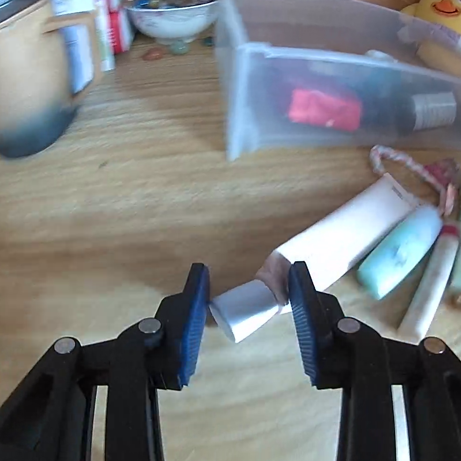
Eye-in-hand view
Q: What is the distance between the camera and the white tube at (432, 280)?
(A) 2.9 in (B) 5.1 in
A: B
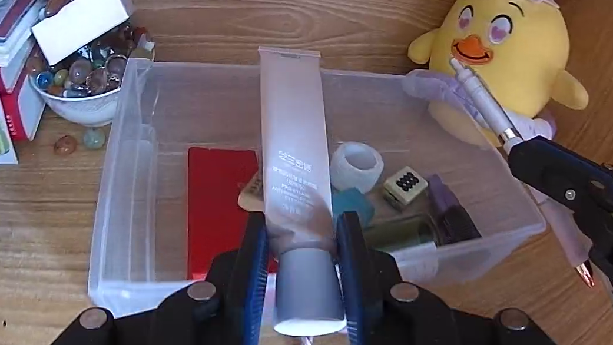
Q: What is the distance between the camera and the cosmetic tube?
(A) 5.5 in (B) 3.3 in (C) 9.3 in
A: A
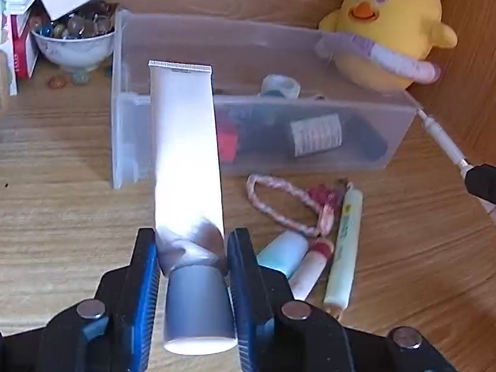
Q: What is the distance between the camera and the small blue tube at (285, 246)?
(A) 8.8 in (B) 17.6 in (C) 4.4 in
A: A
